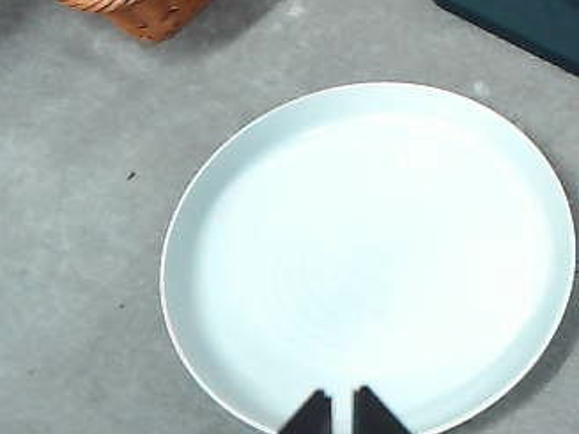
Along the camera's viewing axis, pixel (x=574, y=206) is 36.1 centimeters out.
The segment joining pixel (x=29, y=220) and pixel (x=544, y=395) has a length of 27.4 centimeters.
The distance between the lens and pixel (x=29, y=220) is 43.1 centimeters.
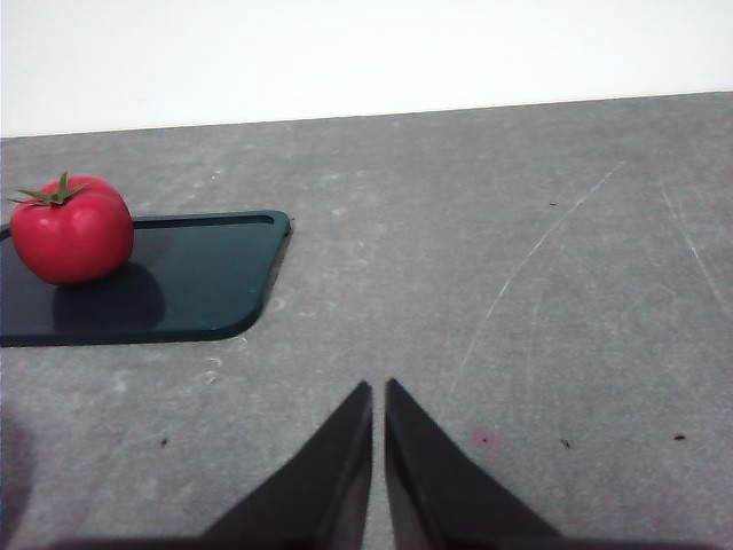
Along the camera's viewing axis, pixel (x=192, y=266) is 39.2 centimeters out.
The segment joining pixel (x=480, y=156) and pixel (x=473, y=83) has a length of 17.6 centimeters.
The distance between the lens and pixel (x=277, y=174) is 54.1 centimeters.
